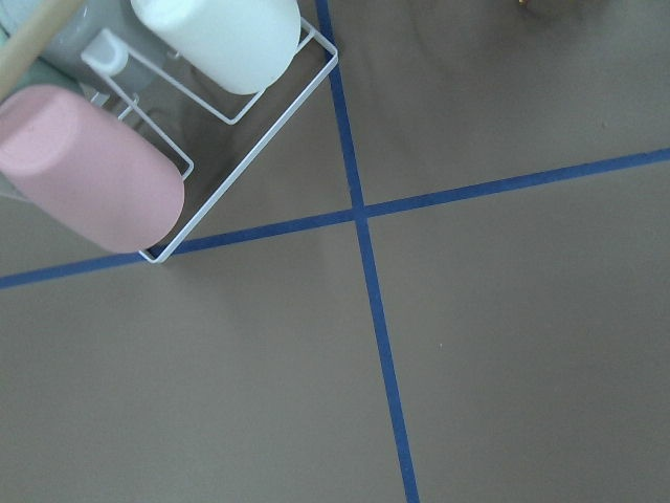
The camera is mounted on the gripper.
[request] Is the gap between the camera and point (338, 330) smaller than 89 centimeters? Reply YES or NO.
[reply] YES
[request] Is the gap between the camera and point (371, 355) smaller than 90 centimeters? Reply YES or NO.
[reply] YES
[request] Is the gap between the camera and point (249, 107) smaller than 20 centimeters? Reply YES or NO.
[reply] NO
